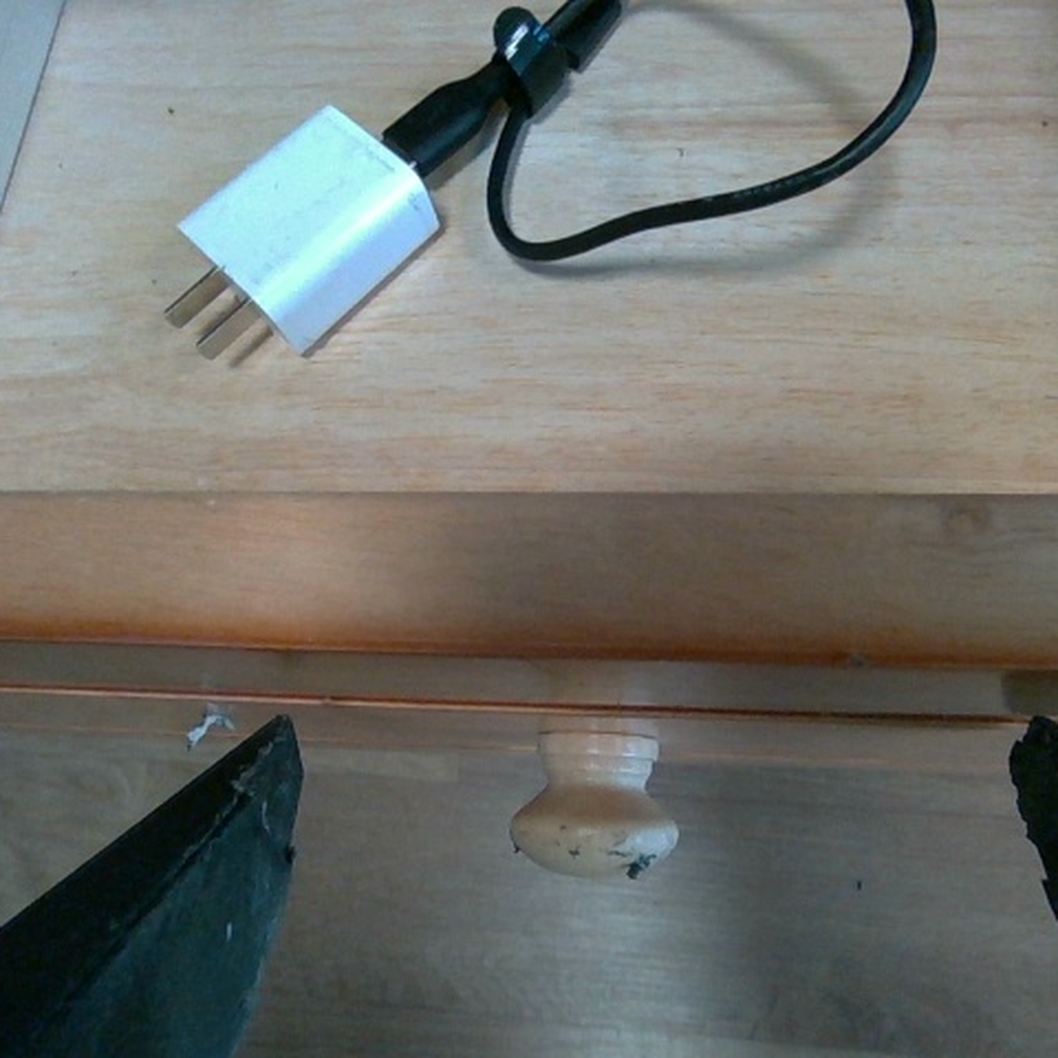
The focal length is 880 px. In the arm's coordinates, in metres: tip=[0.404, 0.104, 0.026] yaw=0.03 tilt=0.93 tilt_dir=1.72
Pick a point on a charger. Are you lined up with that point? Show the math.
Charger: at (316, 225)
Where the gripper would land, going straight down: (639, 736)
Gap right in the picture ~ -0.071 m
Gap up in the picture ~ 0.118 m
Picture right, in the arm's axes = (cos(yaw), sin(yaw)) = (cos(0.03), sin(0.03)) = (1.000, 0.030)
Picture up, in the arm's axes = (-sin(yaw), cos(yaw)) = (-0.030, 1.000)
Move = gap right * picture right + gap up * picture up = -0.071 * (1.000, 0.030) + 0.118 * (-0.030, 1.000) = (-0.075, 0.116) m
Goal = tip + move = (0.404, 0.104) + (-0.075, 0.116) = (0.329, 0.220) m
Length of the move = sqrt((-0.075)**2 + 0.116**2) = 0.138 m
Lined up (within 0.02 m)? 0.138 >= 0.02, so no
